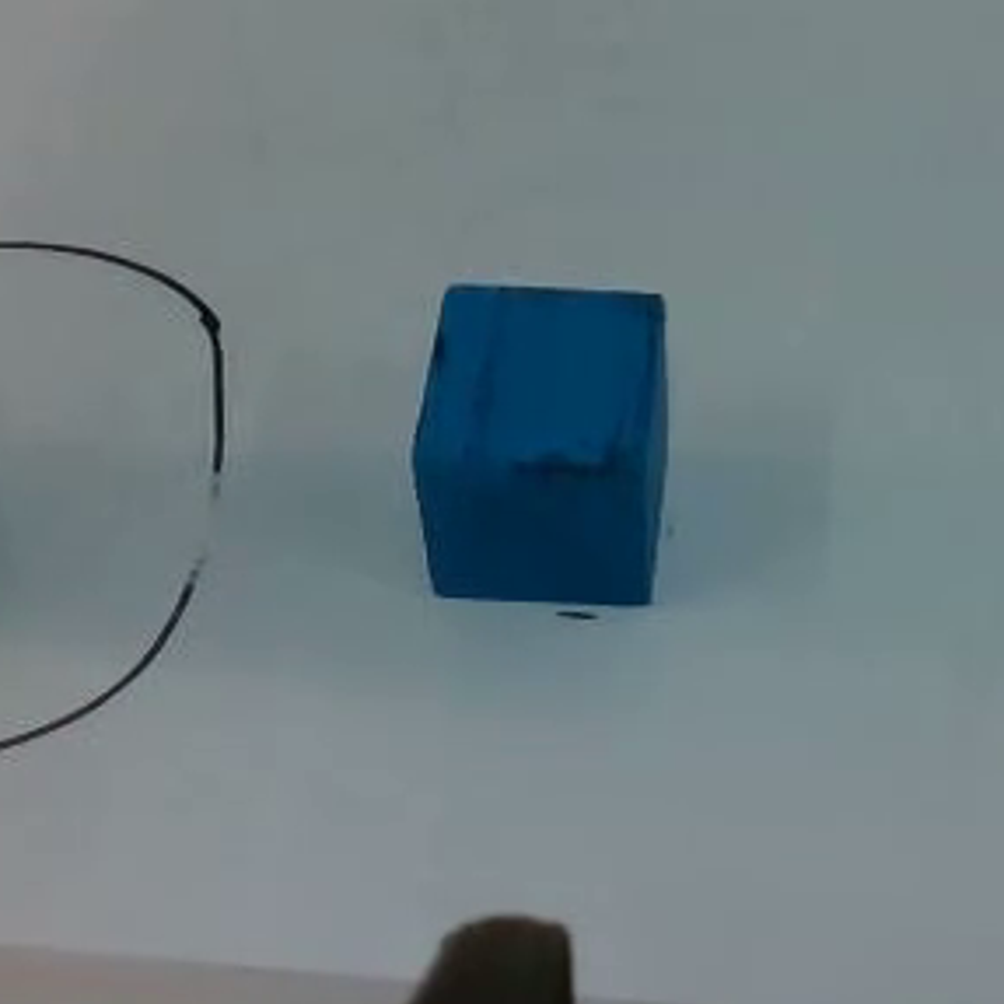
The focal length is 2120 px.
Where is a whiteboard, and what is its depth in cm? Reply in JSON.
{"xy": [253, 110], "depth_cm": 59.3}
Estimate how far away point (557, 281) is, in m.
0.55
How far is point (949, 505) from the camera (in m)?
0.49
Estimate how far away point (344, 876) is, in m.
0.44
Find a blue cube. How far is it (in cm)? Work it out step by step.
Location: (540, 449)
Edges: (532, 598), (549, 291)
Span in pixels = √((549 - 532)² + (598 - 291)²) = 307 px
Physical span ≈ 6.8 cm
Distance from the camera = focal length × physical span / span in pixels = 2120 × 6.8 / 307 = 47.0 cm
